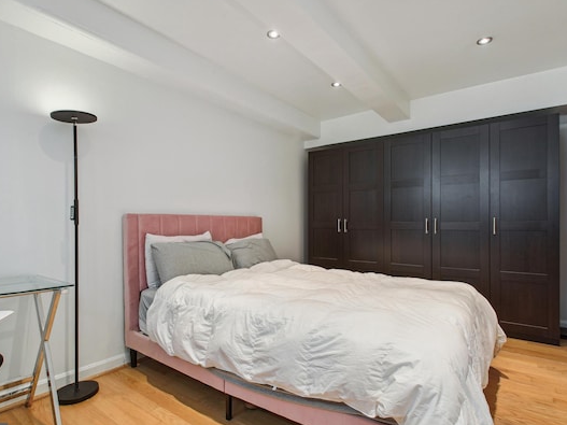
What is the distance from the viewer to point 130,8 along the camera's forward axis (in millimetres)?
2220

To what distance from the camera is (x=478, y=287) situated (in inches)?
133

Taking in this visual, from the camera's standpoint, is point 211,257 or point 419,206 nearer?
point 211,257

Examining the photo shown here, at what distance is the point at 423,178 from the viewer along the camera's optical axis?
3.71 metres

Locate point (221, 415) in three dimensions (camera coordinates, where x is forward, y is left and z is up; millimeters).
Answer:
(1942, 378, -1229)

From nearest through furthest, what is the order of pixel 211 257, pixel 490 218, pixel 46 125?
1. pixel 46 125
2. pixel 211 257
3. pixel 490 218

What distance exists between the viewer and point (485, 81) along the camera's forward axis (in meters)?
3.55

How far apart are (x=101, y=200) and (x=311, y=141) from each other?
3.20m

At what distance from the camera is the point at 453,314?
1.67m

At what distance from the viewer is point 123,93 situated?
2.71m

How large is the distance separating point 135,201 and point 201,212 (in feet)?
2.39

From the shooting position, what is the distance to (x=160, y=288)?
2372 mm

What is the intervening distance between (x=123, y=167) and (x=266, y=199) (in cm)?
193

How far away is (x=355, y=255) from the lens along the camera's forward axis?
4.15 m

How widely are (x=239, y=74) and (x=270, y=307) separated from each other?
2.43 meters

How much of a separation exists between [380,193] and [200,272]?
2.40m

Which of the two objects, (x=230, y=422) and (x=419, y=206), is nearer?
(x=230, y=422)

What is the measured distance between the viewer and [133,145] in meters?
2.77

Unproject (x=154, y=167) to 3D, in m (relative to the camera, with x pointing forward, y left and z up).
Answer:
(2.92, 1.16, 0.40)

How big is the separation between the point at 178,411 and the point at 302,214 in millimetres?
3287

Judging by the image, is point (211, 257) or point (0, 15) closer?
point (0, 15)

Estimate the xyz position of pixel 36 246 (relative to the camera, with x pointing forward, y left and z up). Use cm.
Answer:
(217, 167, -23)

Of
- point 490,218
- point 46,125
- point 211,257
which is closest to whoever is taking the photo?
point 46,125
